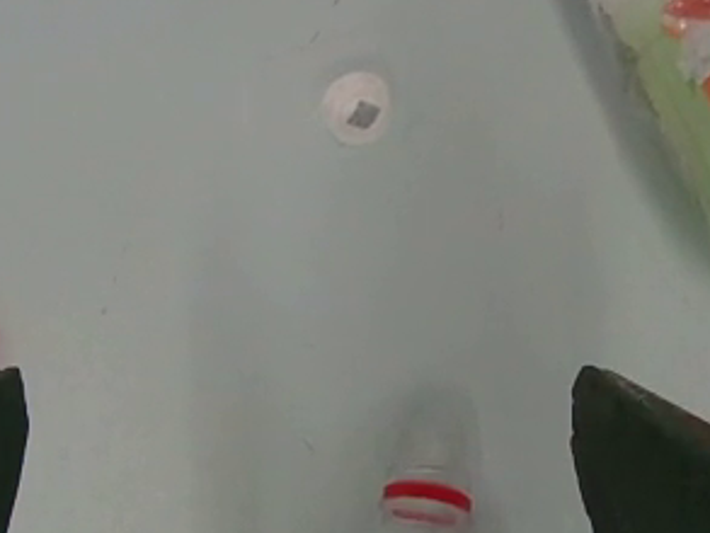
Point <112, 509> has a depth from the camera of 38.9 cm.
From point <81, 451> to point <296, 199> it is 14.3 cm.
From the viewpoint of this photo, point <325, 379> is 37.7 cm away.
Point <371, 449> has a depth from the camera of 36.2 cm.
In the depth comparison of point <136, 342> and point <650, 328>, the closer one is point <650, 328>.
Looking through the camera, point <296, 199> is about 40.8 cm away.
